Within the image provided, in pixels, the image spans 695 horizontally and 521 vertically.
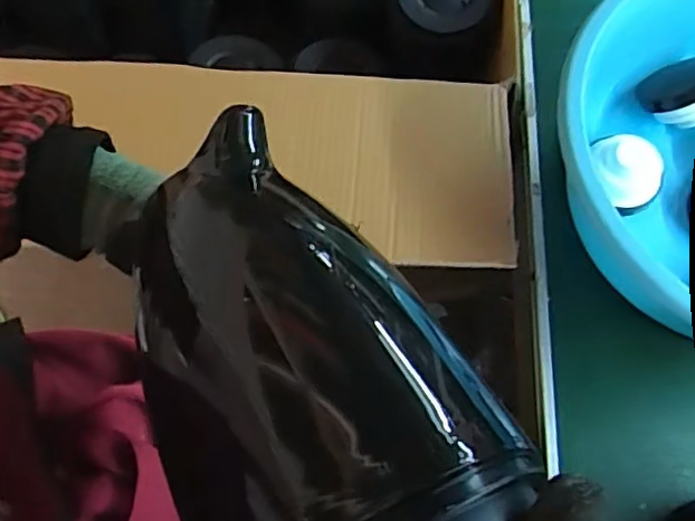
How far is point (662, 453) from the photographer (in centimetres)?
56.4

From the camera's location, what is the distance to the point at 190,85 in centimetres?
66.7

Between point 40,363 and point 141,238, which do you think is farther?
point 40,363

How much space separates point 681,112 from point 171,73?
50.6 cm

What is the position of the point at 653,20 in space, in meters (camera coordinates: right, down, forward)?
(0.279, -0.219, 0.599)

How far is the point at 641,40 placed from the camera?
0.61m

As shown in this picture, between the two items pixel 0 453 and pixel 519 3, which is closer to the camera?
pixel 0 453

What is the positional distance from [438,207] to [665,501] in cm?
31.5

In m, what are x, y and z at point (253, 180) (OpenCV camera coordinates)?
(-0.043, -0.037, 0.302)

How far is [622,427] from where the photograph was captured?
0.59m

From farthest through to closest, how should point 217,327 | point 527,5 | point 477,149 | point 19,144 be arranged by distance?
1. point 527,5
2. point 477,149
3. point 19,144
4. point 217,327

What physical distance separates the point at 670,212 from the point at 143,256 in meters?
0.50

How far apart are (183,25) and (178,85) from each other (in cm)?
27.4

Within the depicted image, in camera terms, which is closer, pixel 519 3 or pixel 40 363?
pixel 40 363

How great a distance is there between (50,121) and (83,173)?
31 mm

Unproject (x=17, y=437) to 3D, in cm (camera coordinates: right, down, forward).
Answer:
(-18.2, 9.7, 36.1)

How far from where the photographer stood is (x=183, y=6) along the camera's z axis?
88.1 cm

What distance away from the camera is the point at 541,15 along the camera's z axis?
715 millimetres

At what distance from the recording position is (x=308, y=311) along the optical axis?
278mm

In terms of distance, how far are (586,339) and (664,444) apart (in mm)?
115

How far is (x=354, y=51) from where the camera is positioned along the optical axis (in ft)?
2.57

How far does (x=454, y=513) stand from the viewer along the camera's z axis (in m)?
0.20

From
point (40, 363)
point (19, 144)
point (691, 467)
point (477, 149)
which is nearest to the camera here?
point (19, 144)
